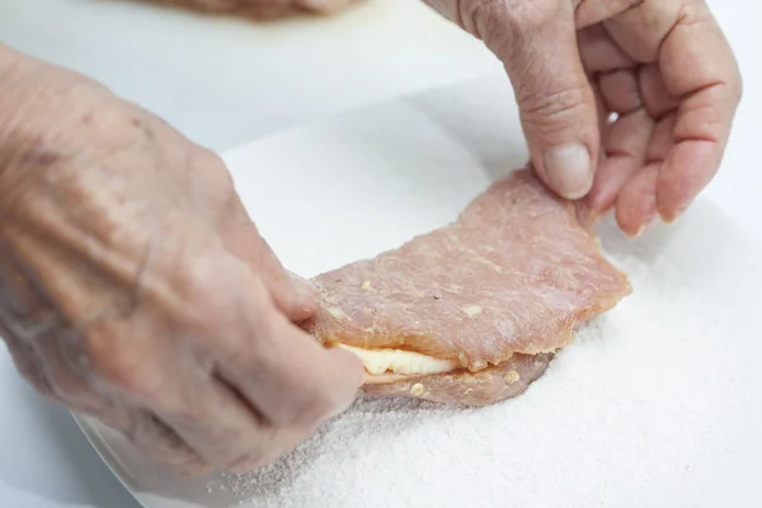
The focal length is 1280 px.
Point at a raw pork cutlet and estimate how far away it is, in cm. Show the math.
Pixel: (473, 299)
Endpoints: (328, 344), (597, 250)
Size in pixels = sqrt((597 - 328)^2 + (344 - 250)^2) = 285 px
Real size ≈ 8.9 cm
Depth = focal length * real size / size in pixels = 1280 * 8.9 / 285 = 40.0 cm
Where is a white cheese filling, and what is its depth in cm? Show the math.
Pixel: (400, 361)
Endpoints: (338, 346), (459, 367)
Size in pixels = sqrt((459 - 338)^2 + (367 - 346)^2) = 123 px
Real size ≈ 3.6 cm
Depth = focal length * real size / size in pixels = 1280 * 3.6 / 123 = 37.5 cm
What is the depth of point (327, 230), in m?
0.46
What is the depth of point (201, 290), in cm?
30.4
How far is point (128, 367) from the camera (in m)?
0.30
